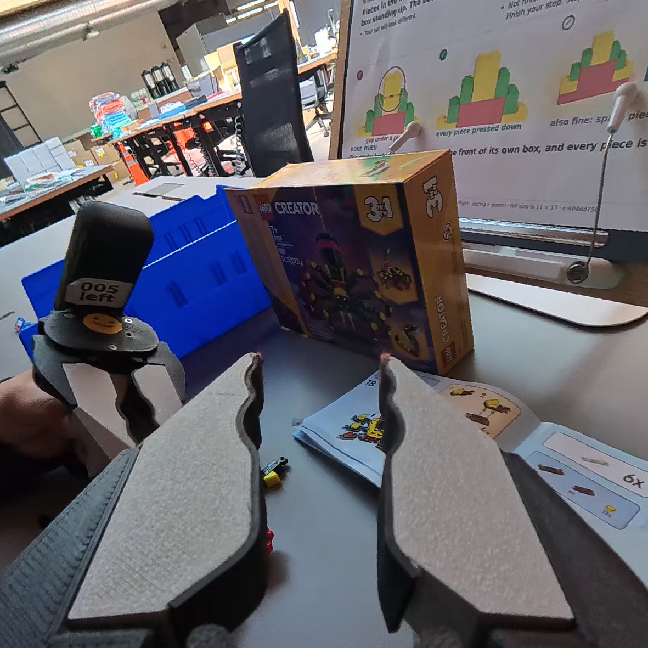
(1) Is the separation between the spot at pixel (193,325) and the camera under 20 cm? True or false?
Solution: False.
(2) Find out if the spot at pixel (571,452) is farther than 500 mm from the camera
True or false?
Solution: False.
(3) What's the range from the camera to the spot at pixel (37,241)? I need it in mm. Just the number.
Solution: 1511
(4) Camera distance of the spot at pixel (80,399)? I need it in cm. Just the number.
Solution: 25.5
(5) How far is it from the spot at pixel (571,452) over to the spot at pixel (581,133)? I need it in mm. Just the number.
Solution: 179
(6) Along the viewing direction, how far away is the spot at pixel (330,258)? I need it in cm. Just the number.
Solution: 33.7
